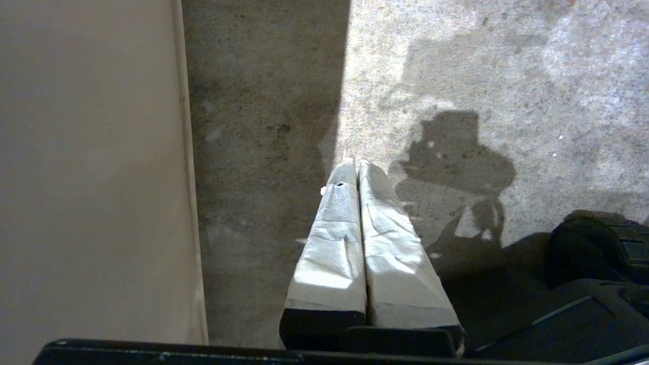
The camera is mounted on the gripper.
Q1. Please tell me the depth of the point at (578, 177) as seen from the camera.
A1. 43.0 cm

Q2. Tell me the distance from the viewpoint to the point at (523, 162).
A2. 42.7 cm

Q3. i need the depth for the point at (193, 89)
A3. 41.4 cm

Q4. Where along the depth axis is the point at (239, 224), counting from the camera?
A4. 49.1 cm

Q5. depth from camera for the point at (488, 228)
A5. 46.8 cm

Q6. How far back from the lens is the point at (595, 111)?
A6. 39.7 cm

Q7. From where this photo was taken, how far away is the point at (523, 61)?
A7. 38.0 cm

